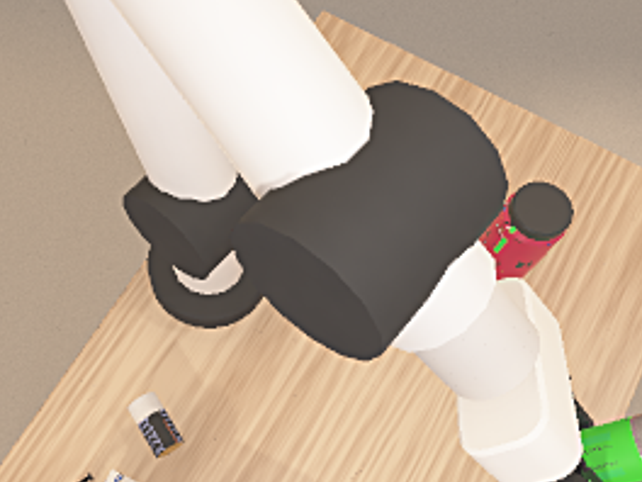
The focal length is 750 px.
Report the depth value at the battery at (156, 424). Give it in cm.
73.4 cm
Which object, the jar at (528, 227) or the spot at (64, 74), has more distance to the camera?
the spot at (64, 74)
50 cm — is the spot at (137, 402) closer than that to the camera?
nope
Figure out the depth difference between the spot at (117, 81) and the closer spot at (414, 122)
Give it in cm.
14.3 cm
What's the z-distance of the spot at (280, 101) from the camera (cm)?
38.4 cm
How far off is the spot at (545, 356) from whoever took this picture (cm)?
48.5 cm
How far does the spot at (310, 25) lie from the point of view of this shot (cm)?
40.5 cm
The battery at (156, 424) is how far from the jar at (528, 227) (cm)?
41.6 cm
